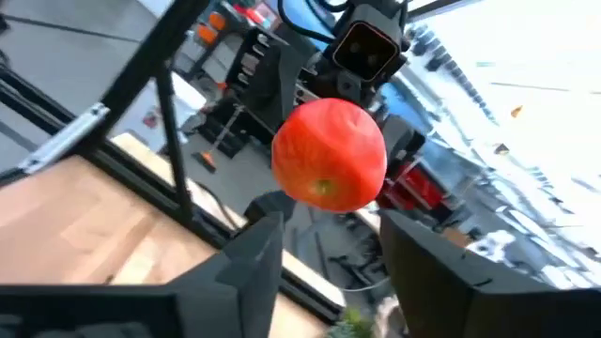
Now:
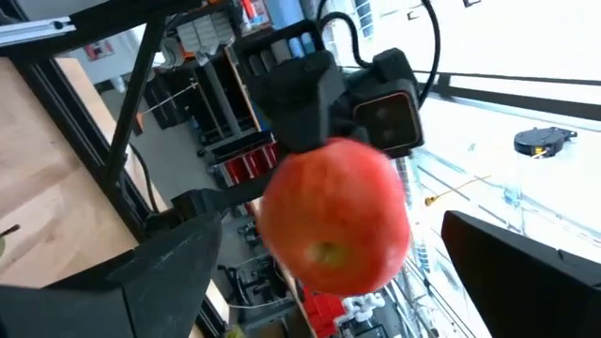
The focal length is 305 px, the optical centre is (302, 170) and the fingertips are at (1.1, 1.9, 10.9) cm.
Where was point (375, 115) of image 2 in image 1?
[350, 51]
